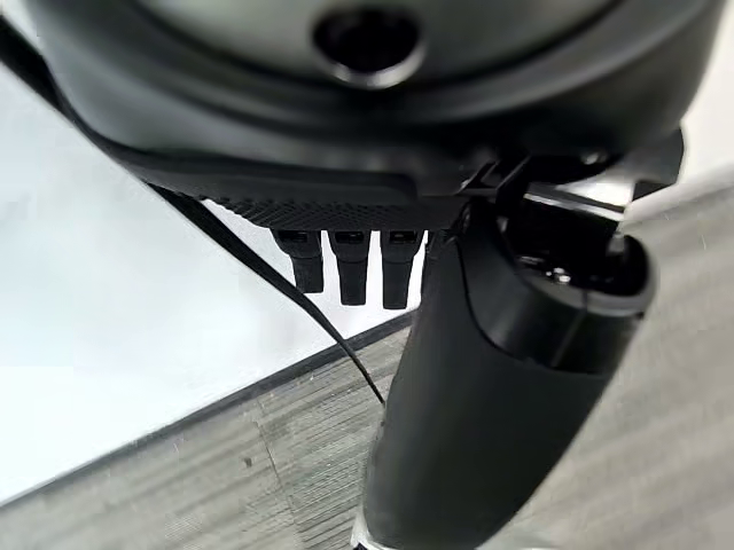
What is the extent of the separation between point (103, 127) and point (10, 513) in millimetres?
891

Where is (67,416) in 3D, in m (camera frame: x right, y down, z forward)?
(-0.481, 0.195, 0.525)

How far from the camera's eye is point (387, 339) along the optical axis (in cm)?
62.4

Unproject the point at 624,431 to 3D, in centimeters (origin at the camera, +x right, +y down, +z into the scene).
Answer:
(39.1, 23.3, 56.7)

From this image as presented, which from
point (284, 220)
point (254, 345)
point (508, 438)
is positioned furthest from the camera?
point (254, 345)

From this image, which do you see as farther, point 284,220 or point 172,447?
point 172,447

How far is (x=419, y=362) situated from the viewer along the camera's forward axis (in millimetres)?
71

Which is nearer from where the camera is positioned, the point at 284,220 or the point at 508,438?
the point at 508,438

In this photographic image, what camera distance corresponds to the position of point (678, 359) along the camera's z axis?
58.7 centimetres

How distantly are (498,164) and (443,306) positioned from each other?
0.025 m

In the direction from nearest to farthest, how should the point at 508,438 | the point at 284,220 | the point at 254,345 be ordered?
the point at 508,438
the point at 284,220
the point at 254,345

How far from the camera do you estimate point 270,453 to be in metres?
0.582

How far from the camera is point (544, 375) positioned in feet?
0.184

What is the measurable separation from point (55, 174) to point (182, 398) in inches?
16.59

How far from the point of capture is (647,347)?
591 millimetres

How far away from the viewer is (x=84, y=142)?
28.1 cm

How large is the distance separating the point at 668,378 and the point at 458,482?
69.2 centimetres

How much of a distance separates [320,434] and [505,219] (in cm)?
60.0

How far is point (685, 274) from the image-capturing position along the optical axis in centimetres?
61.4

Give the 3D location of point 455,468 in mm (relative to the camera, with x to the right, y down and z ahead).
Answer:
(15, 38, 73)

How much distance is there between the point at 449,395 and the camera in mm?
66

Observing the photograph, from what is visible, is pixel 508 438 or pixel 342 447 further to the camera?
pixel 342 447

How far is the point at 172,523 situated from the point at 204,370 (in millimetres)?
255
